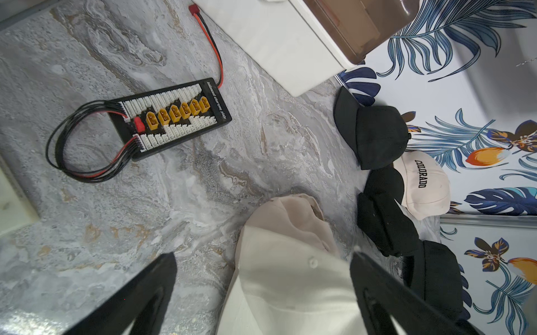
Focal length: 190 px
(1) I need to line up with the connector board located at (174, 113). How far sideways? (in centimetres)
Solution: 11.5 left
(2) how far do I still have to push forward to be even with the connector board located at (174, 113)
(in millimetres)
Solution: 178
